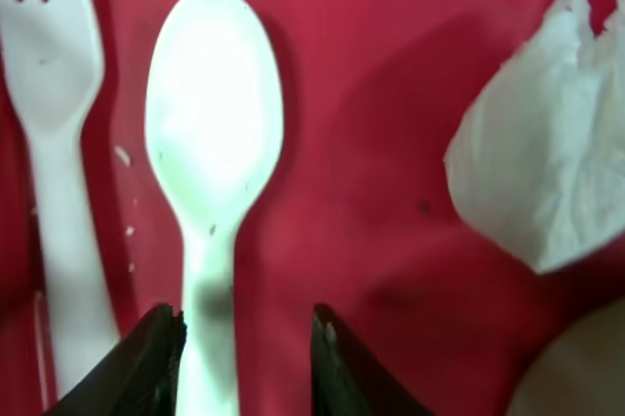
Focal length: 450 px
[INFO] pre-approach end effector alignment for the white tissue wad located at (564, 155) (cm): right: 5.8, up: 3.9
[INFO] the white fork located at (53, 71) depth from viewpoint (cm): 11.1
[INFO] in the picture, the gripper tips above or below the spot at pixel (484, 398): above
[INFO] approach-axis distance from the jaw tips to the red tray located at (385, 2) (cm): 4.8
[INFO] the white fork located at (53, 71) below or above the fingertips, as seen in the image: above
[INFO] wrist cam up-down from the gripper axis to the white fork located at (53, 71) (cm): up: 4.5
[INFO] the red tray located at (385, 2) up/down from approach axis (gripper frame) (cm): up: 6.1
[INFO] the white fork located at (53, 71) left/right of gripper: left
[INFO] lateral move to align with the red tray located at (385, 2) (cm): right: 3.5
